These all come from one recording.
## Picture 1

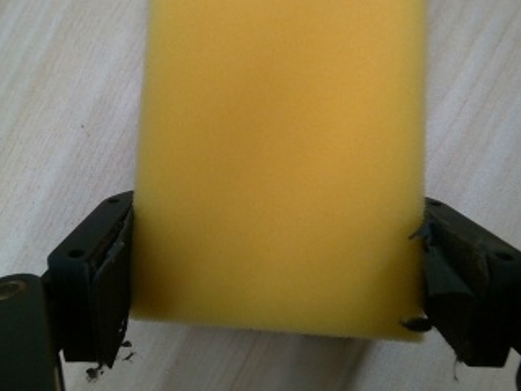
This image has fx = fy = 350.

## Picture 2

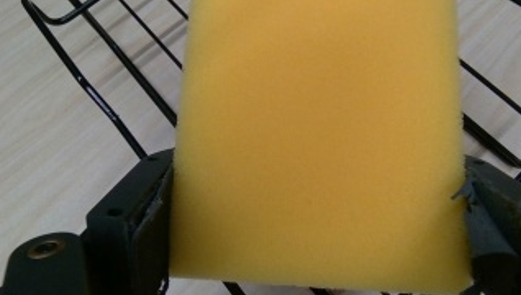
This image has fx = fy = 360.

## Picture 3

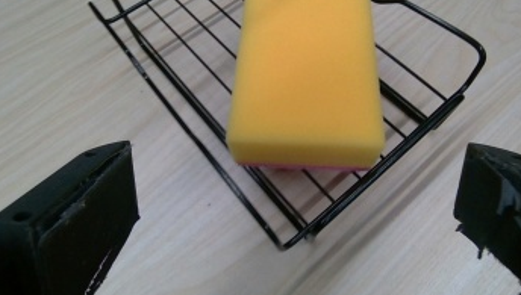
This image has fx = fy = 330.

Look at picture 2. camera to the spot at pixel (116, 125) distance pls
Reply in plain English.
Looking through the camera, the spot at pixel (116, 125) is about 0.148 meters away.
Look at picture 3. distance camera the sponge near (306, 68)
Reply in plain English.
The estimated depth of the sponge near (306, 68) from the camera is 0.161 meters.
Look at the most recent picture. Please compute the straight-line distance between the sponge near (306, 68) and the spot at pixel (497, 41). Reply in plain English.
Straight-line distance, the sponge near (306, 68) to the spot at pixel (497, 41): 0.178 meters.
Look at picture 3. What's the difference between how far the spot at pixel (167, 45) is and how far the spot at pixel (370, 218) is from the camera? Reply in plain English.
Measured from the camera, the spot at pixel (167, 45) sits behind the spot at pixel (370, 218) by 0.069 meters.
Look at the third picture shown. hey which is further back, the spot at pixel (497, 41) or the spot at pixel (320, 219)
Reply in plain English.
Of the spot at pixel (497, 41) and the spot at pixel (320, 219), the camera is farther from the spot at pixel (497, 41).
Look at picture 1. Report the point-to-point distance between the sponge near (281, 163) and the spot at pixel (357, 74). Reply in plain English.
The Euclidean distance from the sponge near (281, 163) to the spot at pixel (357, 74) measures 0.027 meters.
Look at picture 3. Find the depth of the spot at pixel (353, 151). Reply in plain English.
The camera sees the spot at pixel (353, 151) at a depth of 0.147 meters.
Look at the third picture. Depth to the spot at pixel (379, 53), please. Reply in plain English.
From where the picture was taken, the spot at pixel (379, 53) is about 0.241 meters away.
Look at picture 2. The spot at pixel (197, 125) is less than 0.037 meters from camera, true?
No.
